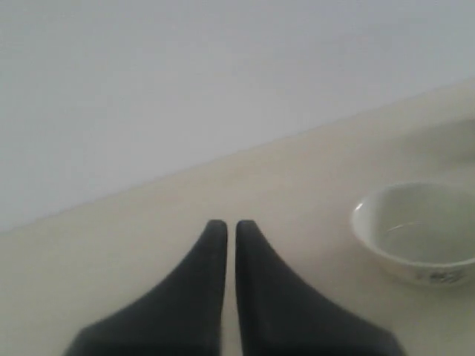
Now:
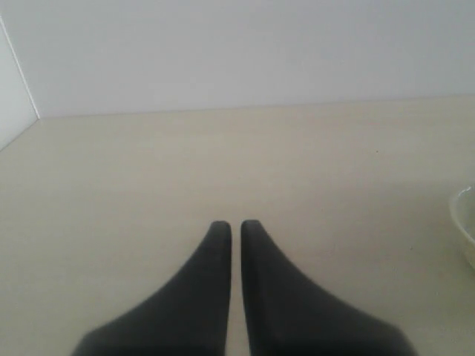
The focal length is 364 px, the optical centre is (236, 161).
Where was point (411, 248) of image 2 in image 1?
[342, 263]
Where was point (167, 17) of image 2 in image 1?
[62, 123]
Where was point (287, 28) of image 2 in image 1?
[179, 98]
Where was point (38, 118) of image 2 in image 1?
out of view
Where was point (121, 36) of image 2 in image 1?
[22, 154]
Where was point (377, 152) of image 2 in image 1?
[293, 181]
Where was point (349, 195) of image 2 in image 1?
[279, 231]
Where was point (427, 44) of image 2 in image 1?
[304, 75]
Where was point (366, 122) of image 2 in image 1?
[278, 156]
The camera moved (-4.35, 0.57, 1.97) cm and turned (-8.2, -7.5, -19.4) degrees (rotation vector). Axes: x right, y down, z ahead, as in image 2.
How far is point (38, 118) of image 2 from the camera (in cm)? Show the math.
Match in image 1: out of view, so can't triangulate
Depth ≈ 70.5 cm
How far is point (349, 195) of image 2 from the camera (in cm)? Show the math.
Match in image 1: (279, 231)
Lens distortion: small
With the camera's turn undone = (279, 231) rotated by (8.2, 7.5, 19.4) degrees = (309, 198)
Disparity in x = 309 − 349 = -40 px
Pixels from centre = 309 − 236 = 73 px
Depth = (focal length × move right − pixels from centre × move ahead) ÷ disparity = (364 × (-4.35) − 73 × 1.97) ÷ (-40) = (-1583.4 − 143.81) ÷ (-40) = -1727.21 ÷ (-40) = 43.2 cm
